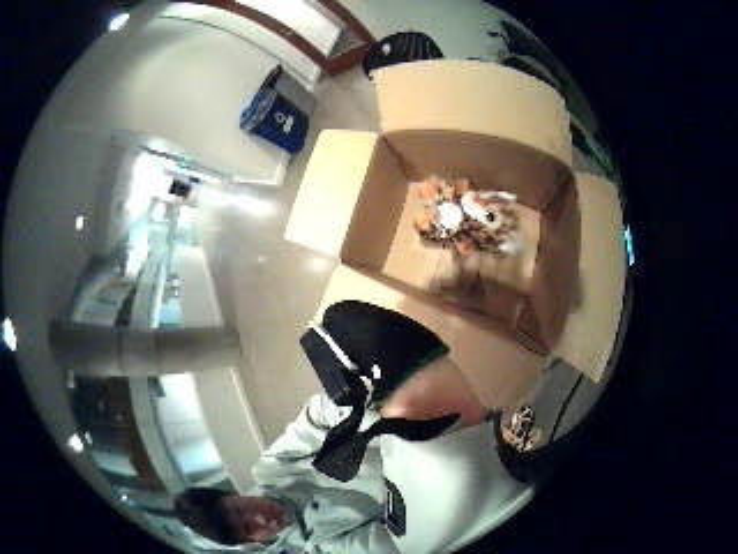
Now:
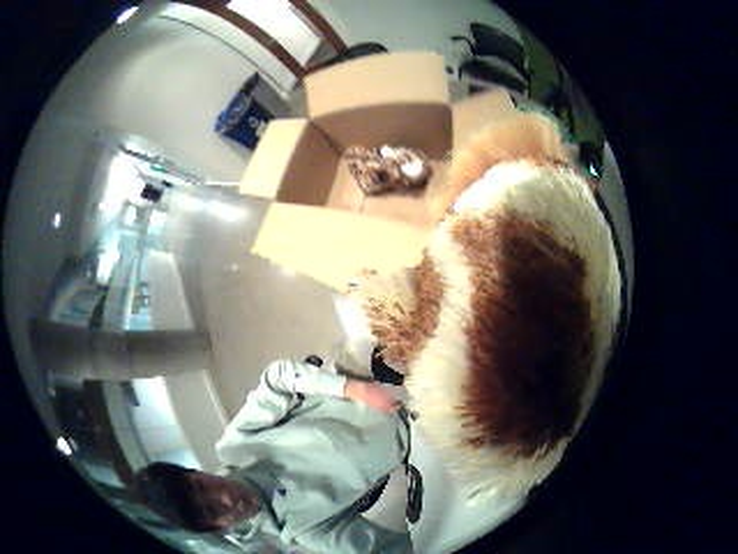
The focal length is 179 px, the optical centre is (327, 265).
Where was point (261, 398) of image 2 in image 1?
[301, 430]
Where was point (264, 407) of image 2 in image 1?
[303, 439]
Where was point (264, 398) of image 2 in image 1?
[303, 430]
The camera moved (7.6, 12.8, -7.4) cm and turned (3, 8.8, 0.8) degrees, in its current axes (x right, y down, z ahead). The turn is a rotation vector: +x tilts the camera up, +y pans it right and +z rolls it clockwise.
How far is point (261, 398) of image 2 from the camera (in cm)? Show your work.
In image 1: (301, 430)
Lens distortion: too large to triangulate
Depth by eye ≈ 44.1 cm
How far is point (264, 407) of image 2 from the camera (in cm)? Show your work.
In image 1: (303, 439)
Lens distortion: too large to triangulate
Depth by eye ≈ 41.5 cm
